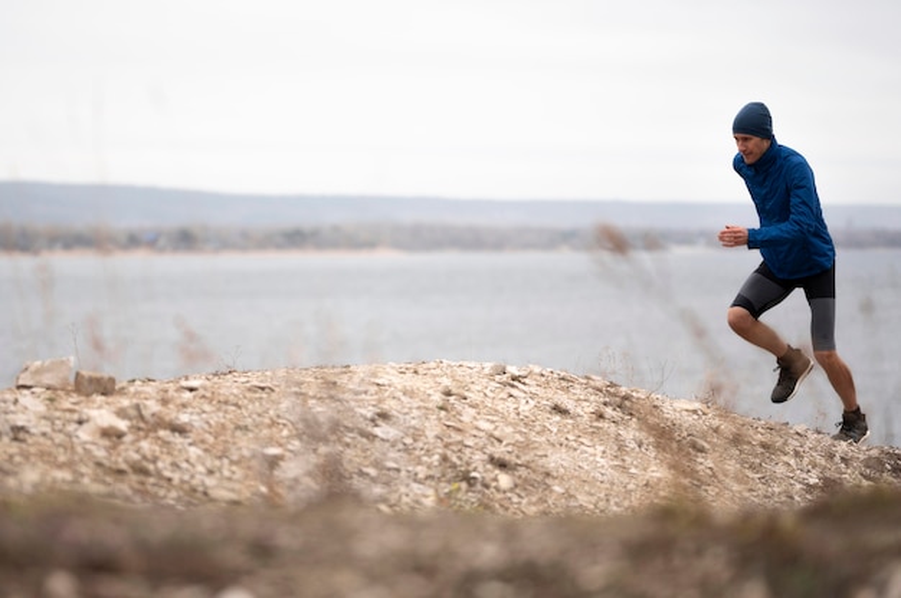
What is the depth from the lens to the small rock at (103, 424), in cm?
1131.2
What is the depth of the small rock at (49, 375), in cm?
1281.2
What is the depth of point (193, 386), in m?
13.102
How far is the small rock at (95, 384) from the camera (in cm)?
1247.7
